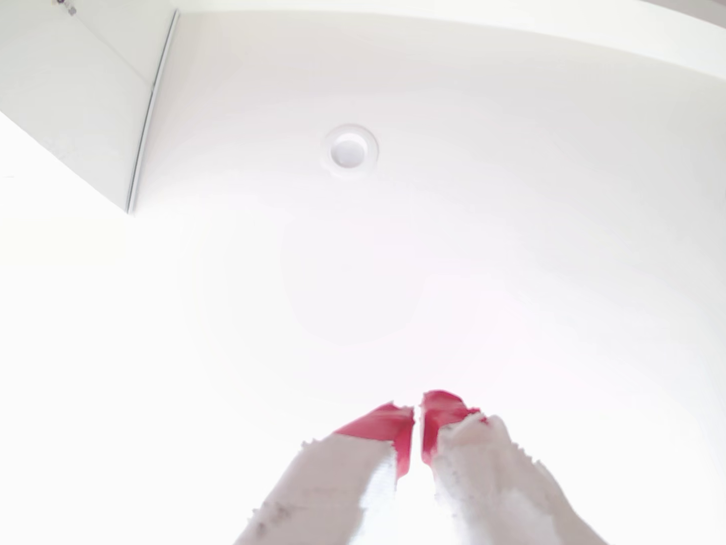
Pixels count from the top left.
sensor-to-spot at [336, 254] distance (millimeters)	856
the spot at [279, 65] camera range (millimeters)	918
the spot at [124, 180] camera depth (millimeters)	812
